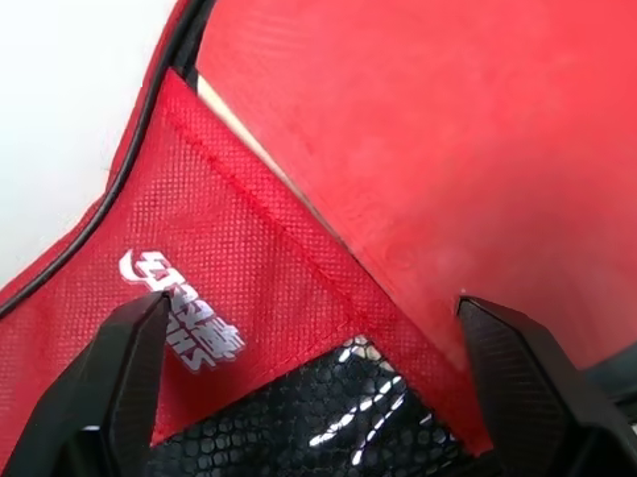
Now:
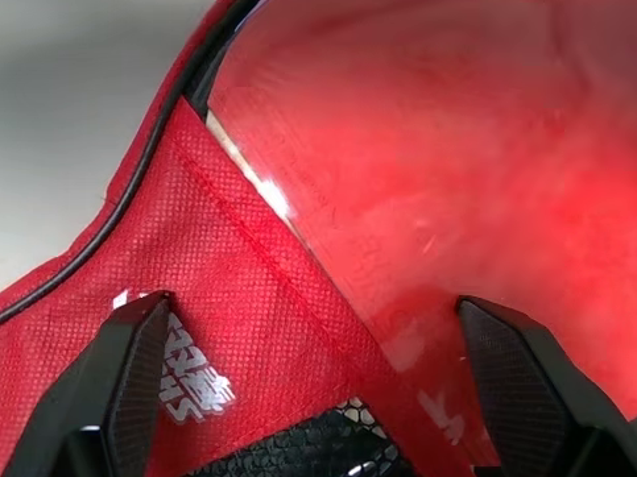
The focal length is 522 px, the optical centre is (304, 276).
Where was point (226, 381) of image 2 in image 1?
[234, 329]
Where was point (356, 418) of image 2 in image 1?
[363, 354]
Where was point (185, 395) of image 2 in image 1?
[197, 346]
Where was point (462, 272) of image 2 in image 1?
[458, 206]
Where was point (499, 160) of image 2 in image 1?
[484, 93]
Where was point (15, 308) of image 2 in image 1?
[42, 284]
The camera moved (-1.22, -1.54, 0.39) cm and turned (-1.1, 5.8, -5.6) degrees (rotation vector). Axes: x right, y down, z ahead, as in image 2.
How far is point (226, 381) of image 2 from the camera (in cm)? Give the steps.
Match in image 1: (234, 329)
Lens distortion: small
Without the rotation = (234, 329) rotated by (1.1, -5.8, 5.6) degrees = (175, 310)
Shift in y = 310 - 381 = -71 px
Pixels from centre = 310 - 276 = 34 px
Depth = (focal length * move down - pixels from centre * move ahead) / shift = (522 * (-1.54) - 34 * 0.39) / (-71) = (-803.88 - 13.26) / (-71) = -817.14 / (-71) = 11.5 cm
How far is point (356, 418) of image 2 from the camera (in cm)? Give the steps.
Match in image 1: (363, 354)
Lens distortion: small
Without the rotation = (363, 354) rotated by (1.1, -5.8, 5.6) degrees = (303, 346)
Shift in y = 346 - 418 = -72 px
Pixels from centre = 346 - 276 = 70 px
Depth = (focal length * move down - pixels from centre * move ahead) / shift = (522 * (-1.54) - 70 * 0.39) / (-72) = (-803.88 - 27.3) / (-72) = -831.18 / (-72) = 11.5 cm
